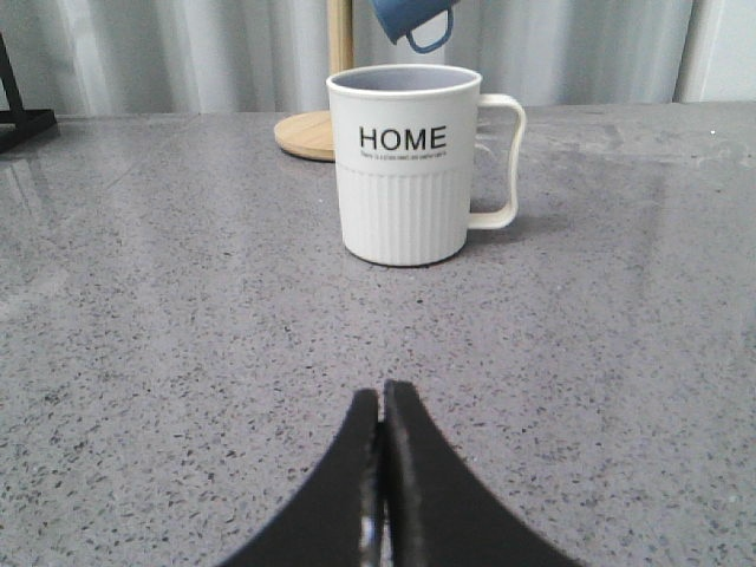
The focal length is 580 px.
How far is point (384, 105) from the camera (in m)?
0.29
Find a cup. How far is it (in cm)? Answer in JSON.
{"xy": [403, 118], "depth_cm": 28.9}
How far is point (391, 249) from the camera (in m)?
0.33
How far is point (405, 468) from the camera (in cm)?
8.3
